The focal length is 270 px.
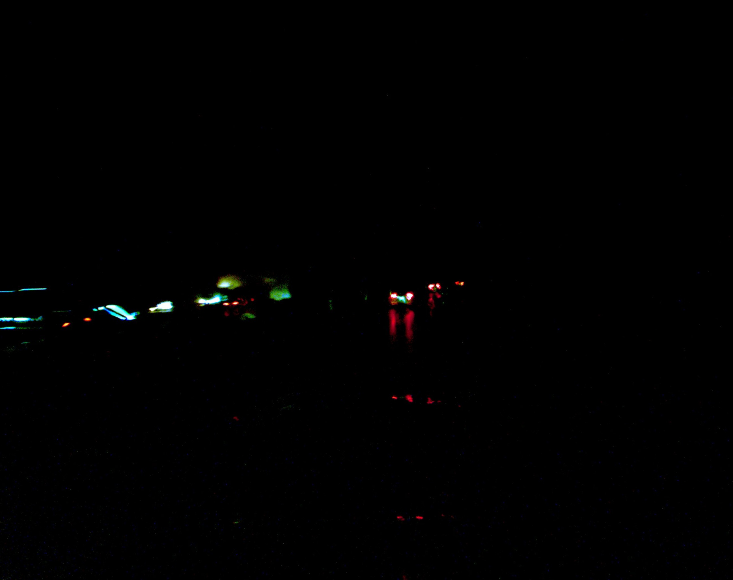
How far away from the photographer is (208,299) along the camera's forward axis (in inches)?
392

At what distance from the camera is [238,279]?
10209 millimetres

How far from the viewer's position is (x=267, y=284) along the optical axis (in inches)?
412

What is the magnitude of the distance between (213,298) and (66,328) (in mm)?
10913

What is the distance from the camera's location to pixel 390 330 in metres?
9.73

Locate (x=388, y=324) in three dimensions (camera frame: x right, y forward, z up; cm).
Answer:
(73, 1143, -150)

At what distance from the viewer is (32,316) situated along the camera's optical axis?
1004 inches

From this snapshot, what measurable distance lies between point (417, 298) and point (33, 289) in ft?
118

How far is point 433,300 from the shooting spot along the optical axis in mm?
44041

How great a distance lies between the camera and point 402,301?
63.8 feet

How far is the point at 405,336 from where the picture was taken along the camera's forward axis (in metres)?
8.80

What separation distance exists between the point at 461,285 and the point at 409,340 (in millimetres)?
54894

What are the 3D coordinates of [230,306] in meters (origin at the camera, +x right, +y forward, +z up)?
(-19.49, 37.84, -2.46)

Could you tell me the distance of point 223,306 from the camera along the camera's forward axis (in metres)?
37.6

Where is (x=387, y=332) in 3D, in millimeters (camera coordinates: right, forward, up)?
(553, 9710, -1525)
